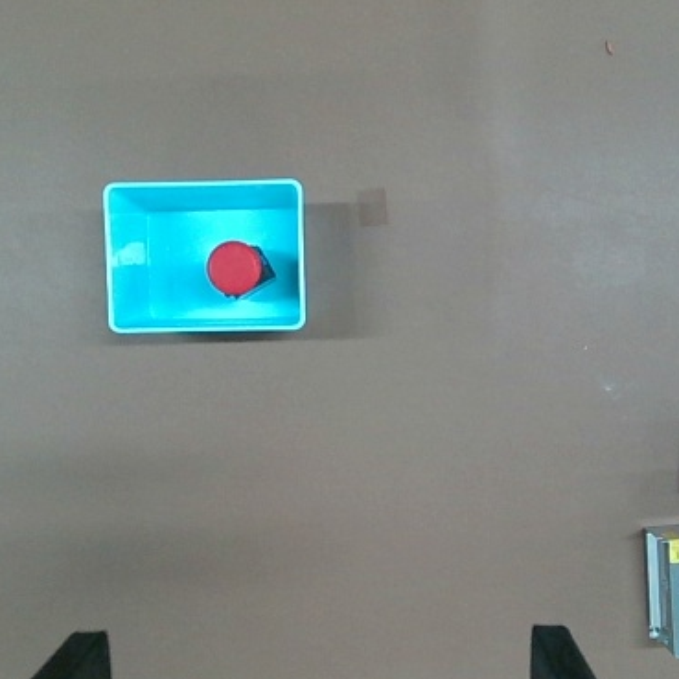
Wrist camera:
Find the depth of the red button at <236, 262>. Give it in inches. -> 19.7 inches.
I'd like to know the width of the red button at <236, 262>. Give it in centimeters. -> 3.9 centimeters.
